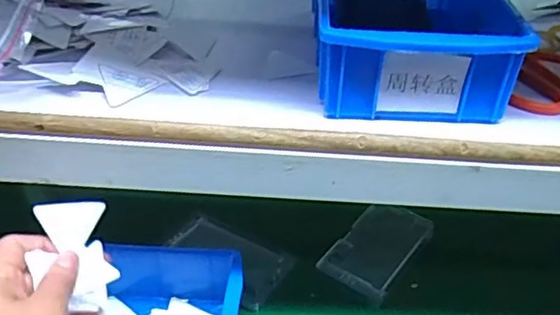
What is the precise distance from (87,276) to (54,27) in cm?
18.2

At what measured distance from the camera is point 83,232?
41.7 cm

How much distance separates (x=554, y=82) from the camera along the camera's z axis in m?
0.417

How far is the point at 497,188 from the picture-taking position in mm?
400

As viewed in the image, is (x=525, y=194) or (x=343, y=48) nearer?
(x=343, y=48)

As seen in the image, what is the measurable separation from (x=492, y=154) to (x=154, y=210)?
383 mm

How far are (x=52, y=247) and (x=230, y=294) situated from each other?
5.59 inches

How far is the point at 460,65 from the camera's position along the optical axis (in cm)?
35.5

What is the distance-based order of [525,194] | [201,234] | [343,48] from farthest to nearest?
[201,234] → [525,194] → [343,48]

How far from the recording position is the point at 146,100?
0.396 meters

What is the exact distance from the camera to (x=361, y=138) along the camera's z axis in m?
0.373

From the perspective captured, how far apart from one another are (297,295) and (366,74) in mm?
269

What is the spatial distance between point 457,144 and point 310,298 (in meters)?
0.247

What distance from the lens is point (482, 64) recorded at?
1.154 ft

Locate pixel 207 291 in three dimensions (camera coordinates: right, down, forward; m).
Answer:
(-0.064, 0.121, 0.530)

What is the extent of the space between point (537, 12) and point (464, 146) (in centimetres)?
23.6

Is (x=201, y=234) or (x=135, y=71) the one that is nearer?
(x=135, y=71)

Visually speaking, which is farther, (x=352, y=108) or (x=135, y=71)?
(x=135, y=71)

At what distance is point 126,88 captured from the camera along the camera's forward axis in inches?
15.75

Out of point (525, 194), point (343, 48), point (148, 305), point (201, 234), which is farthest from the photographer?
point (201, 234)

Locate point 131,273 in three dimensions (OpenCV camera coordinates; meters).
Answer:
(-0.137, 0.108, 0.554)

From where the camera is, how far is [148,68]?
1.386 feet

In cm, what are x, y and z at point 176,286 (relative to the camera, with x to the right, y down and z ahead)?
(-9.5, 11.9, 54.4)
